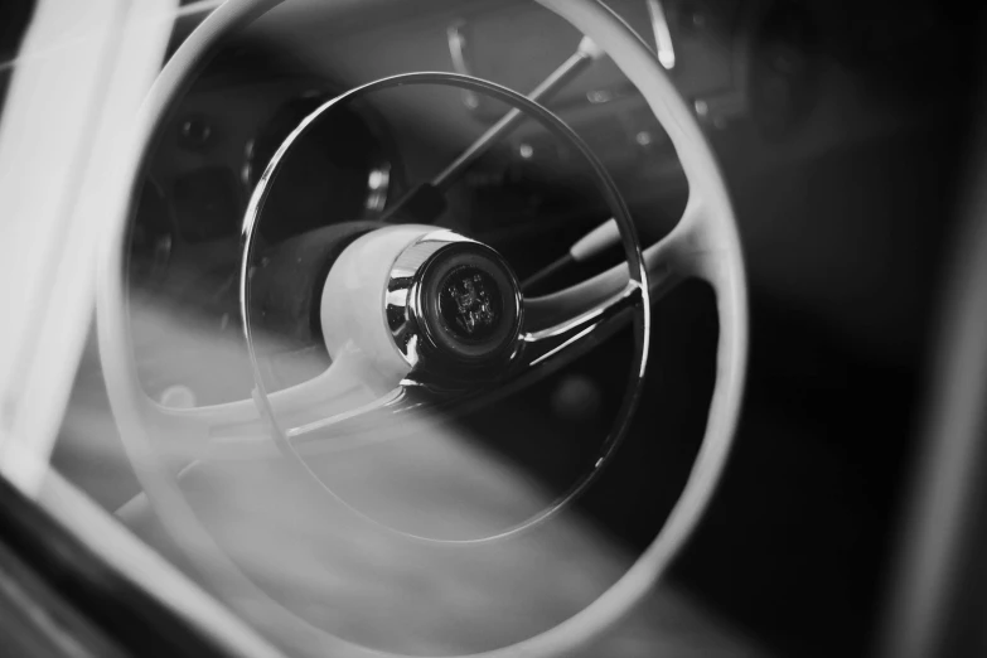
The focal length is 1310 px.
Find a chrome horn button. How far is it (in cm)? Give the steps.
Pixel: (453, 305)
Endpoints: (411, 243), (494, 367)
Size in pixels = √((494 − 411)² + (367 − 243)²) = 149 px
Physical size ≈ 8.5 cm
Distance from the camera = focal length × physical size / size in pixels = 1310 × 8.5 / 149 = 74.7 cm
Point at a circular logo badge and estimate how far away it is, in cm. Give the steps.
Pixel: (470, 304)
Endpoints: (461, 266), (479, 340)
Size in pixels = √((479 − 461)² + (340 − 266)²) = 76 px
Physical size ≈ 4.4 cm
Distance from the camera = focal length × physical size / size in pixels = 1310 × 4.4 / 76 = 75.8 cm
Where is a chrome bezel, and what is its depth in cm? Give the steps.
Pixel: (416, 313)
Endpoints: (409, 246), (483, 371)
Size in pixels = √((483 − 409)² + (371 − 246)²) = 145 px
Physical size ≈ 8.2 cm
Distance from the camera = focal length × physical size / size in pixels = 1310 × 8.2 / 145 = 74.1 cm
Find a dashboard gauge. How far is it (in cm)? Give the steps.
Pixel: (322, 168)
Endpoints: (250, 190), (383, 139)
Size in pixels = √((383 − 250)² + (190 − 139)²) = 142 px
Physical size ≈ 10.6 cm
Distance from the camera = focal length × physical size / size in pixels = 1310 × 10.6 / 142 = 97.8 cm
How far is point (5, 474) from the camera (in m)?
0.734
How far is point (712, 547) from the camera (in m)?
1.165
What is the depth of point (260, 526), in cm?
83.1
